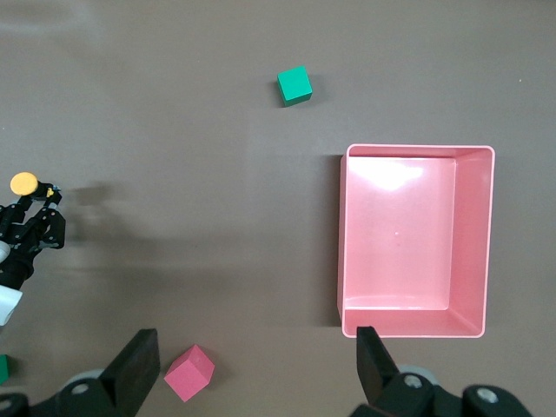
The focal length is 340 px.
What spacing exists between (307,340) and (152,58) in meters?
0.619

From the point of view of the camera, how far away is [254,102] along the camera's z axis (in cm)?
63.1

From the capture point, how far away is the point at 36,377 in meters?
0.672

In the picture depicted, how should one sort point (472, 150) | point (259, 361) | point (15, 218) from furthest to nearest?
point (259, 361) → point (472, 150) → point (15, 218)

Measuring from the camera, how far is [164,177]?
25.29 inches

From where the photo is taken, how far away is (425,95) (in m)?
0.630

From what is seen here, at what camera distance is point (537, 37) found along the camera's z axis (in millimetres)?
620

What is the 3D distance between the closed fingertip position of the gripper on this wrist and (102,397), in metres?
0.077

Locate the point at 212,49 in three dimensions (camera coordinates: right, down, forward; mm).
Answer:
(-126, -300, 623)

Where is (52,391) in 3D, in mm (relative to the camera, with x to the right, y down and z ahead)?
(-461, 368, 674)

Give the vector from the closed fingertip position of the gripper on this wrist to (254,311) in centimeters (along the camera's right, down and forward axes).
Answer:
(-4.1, 14.1, 49.9)

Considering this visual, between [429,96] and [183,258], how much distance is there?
0.562 m

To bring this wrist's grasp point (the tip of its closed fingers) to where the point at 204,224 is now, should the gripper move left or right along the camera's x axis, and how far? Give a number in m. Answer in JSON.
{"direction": "left", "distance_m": 0.135}

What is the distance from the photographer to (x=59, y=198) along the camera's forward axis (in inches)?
21.21

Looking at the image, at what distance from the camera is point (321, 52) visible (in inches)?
24.56

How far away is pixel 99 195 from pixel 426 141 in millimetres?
635

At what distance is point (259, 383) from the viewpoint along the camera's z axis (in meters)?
0.675

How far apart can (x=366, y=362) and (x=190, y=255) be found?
1.848 ft

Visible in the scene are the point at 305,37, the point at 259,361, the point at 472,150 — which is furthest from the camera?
the point at 259,361

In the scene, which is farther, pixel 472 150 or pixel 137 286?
pixel 137 286

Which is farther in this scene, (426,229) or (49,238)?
(426,229)

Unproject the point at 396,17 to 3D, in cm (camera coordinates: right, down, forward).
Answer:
(21.6, -35.6, 61.8)

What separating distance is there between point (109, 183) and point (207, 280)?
26.4cm

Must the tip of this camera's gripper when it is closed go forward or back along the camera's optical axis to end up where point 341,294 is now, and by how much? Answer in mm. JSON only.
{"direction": "forward", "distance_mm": 419}

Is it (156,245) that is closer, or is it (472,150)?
(472,150)

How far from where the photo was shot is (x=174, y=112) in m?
0.633

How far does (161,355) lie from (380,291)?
0.456 meters
